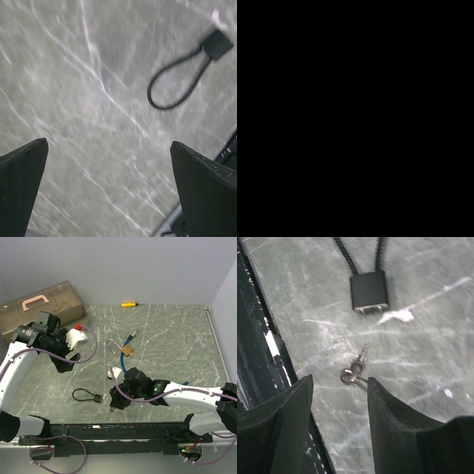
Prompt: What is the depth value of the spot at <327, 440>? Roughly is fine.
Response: 224 mm

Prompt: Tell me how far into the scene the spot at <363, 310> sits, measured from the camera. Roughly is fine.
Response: 200 mm

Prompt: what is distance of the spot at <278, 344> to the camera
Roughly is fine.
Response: 238 mm

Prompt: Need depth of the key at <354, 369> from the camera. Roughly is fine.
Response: 215 mm

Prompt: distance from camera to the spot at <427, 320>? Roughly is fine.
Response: 196 mm

